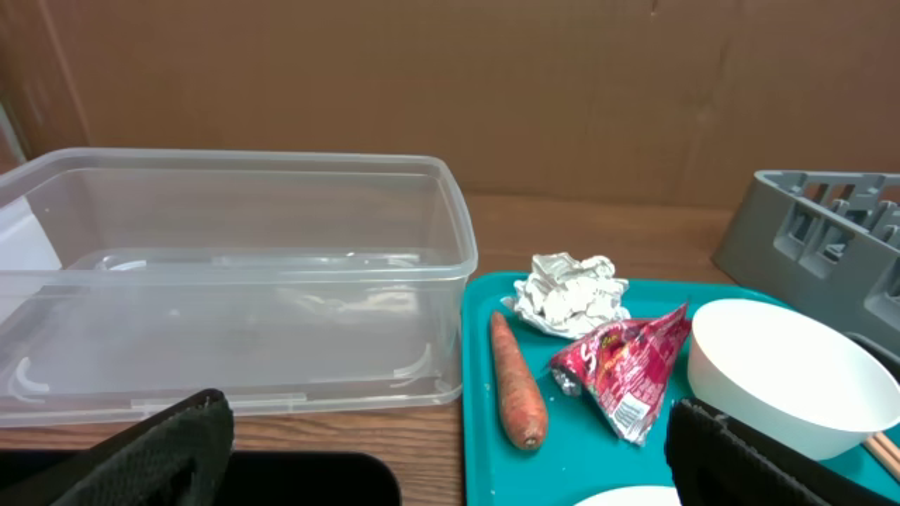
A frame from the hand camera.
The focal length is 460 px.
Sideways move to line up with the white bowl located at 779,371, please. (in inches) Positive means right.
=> 8.3
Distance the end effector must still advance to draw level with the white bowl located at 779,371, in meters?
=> 0.158
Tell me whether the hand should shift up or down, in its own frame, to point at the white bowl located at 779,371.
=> down
